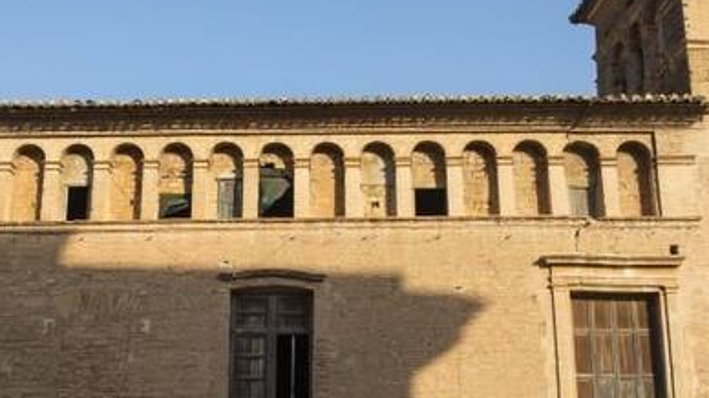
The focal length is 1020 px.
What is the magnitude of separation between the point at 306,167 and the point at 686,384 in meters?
7.76

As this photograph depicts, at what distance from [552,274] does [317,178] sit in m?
4.64

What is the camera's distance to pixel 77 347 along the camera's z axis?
1767cm

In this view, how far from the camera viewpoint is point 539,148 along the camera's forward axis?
62.4ft

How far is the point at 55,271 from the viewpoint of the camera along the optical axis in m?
18.1

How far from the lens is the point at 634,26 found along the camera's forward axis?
75.3ft

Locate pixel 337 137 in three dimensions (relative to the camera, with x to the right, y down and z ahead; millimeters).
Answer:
(-320, -1124, 19024)

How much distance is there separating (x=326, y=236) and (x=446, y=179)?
8.08ft

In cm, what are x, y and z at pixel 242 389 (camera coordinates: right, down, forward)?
(-196, 333, 1765)

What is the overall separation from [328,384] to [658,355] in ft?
19.1

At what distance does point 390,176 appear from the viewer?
18.9 m

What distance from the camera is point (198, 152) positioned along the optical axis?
1899 centimetres

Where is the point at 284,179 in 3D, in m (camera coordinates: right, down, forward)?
(-1.30, -0.35, 19.01)

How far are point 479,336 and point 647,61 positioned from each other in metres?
8.19

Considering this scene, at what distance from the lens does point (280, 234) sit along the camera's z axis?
18301mm

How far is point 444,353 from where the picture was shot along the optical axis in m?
17.5

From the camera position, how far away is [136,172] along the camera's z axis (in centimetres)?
1910

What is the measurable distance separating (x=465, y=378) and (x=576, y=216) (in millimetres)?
3679
